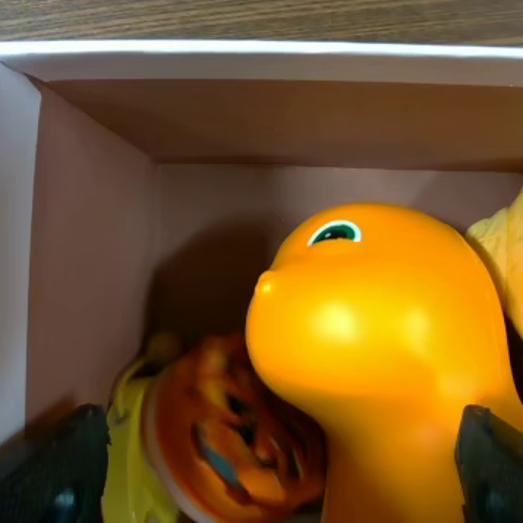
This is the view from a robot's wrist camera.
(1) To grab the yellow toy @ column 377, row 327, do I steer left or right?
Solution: Right
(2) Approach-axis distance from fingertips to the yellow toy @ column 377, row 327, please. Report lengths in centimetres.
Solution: 1.5 centimetres
